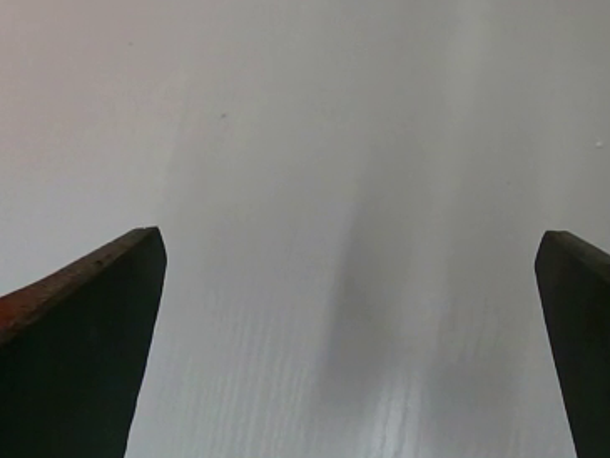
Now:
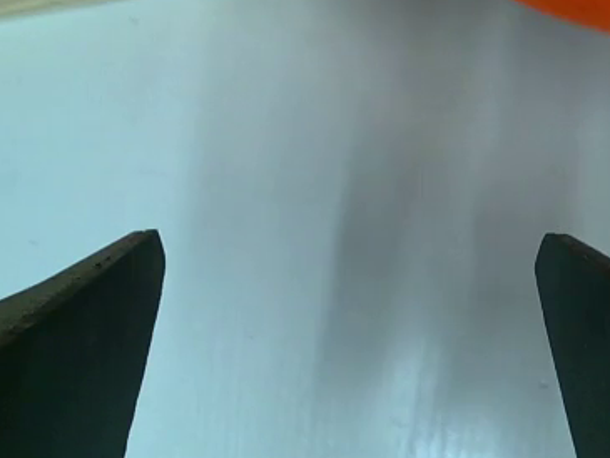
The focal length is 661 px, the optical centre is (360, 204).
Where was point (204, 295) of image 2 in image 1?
[294, 84]
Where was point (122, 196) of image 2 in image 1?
[219, 4]
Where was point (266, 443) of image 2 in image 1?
[347, 206]
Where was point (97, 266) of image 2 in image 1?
on the gripper
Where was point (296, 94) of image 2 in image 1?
out of view
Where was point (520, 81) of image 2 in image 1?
out of view
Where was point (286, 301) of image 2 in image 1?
[371, 87]
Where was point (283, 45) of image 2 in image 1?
out of view
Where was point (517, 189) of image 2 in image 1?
out of view
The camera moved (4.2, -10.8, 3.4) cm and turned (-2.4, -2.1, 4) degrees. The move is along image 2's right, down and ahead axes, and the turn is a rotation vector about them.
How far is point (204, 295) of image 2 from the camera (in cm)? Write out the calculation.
Match in image 1: (294, 84)
Lens distortion: small
Corrected for the turn = (294, 84) rotated by (2.4, 2.1, -4) degrees = (309, 60)
Parallax in y = 60 − 295 = -235 px
Pixels from centre = 60 − 204 = -144 px
Depth = (focal length × move down − pixels from centre × move ahead) / parallax = (661 × (-10.8) − (-144) × 3.4) / (-235) = (-7138.8 − (-489.6)) / (-235) = -6649.2 / (-235) = 28.3 cm
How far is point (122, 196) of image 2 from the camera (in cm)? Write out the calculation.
Match in image 1: (219, 4)
Lens distortion: small
Corrected for the turn = (219, 4) rotated by (2.4, 2.1, -4) degrees = (228, -15)
Parallax in y = -15 − 196 = -211 px
Pixels from centre = -15 − 204 = -219 px
Depth = (focal length × move down − pixels from centre × move ahead) / parallax = (661 × (-10.8) − (-219) × 3.4) / (-211) = (-7138.8 − (-744.6)) / (-211) = -6394.2 / (-211) = 30.3 cm
